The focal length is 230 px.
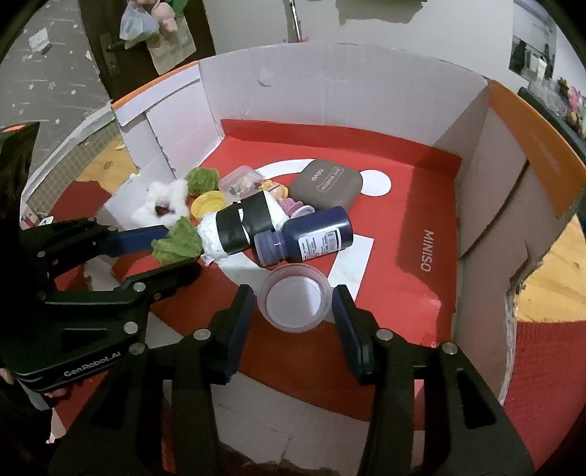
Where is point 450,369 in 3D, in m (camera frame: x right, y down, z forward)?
(0.054, 0.046, 0.051)

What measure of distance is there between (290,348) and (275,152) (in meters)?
0.18

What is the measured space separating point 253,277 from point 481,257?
151 mm

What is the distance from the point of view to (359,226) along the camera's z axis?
0.16m

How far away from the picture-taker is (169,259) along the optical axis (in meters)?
0.14

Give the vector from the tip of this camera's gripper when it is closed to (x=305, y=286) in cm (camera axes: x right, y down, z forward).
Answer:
(0.7, -0.5, 0.3)

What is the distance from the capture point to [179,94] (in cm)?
17.4

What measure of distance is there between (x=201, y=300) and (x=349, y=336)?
98 mm

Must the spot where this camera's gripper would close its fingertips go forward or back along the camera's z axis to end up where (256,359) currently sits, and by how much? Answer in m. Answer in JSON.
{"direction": "back", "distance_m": 0.020}

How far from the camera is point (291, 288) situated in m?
0.13

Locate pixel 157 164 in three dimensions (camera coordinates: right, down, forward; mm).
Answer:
(-130, -68, 185)

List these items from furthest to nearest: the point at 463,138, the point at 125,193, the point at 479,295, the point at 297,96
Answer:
the point at 297,96, the point at 125,193, the point at 463,138, the point at 479,295

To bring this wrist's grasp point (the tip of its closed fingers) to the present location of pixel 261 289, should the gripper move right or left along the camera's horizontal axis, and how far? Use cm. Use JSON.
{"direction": "left", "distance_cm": 1.9}

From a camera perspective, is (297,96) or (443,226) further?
(297,96)

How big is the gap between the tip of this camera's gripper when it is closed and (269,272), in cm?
2.4

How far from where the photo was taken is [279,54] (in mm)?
154

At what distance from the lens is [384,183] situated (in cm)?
17.7

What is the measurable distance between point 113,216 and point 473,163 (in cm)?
31.0

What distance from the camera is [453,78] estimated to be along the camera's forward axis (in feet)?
0.35

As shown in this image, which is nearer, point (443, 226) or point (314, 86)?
point (443, 226)

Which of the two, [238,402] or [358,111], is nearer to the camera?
[238,402]

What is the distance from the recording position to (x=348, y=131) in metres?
0.19

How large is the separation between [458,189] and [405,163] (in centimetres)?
5.6

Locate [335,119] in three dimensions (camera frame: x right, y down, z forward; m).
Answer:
(0.041, -0.105, 0.187)

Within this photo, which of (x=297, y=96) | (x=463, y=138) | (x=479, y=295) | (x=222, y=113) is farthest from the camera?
(x=222, y=113)

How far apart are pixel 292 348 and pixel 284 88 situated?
209mm

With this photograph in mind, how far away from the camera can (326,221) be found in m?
0.13
